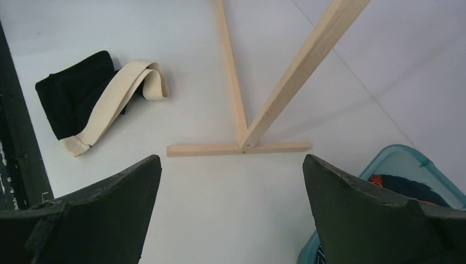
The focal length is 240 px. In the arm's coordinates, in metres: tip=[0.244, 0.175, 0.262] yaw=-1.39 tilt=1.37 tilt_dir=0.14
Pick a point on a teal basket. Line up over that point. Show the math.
Teal basket: pixel (400, 161)
Where the gripper would land: (198, 216)
Error right in the picture ≈ 0.365 m
Error up in the picture ≈ 0.098 m
Picture right, in the arm's axes = (cos(yaw), sin(yaw)) = (cos(-1.39), sin(-1.39)) = (0.180, -0.984)
Picture up, in the arm's axes = (-sin(yaw), cos(yaw)) = (0.984, 0.180)
Move = error right × picture right + error up × picture up = 0.365 × (0.180, -0.984) + 0.098 × (0.984, 0.180) = (0.162, -0.342) m
New position = tip + move = (0.244, 0.175) + (0.162, -0.342) = (0.406, -0.167) m
Length of the move = √(0.162² + (-0.342)²) = 0.378 m
Lined up before moving (within 0.02 m)? 0.378 ≥ 0.02, so no
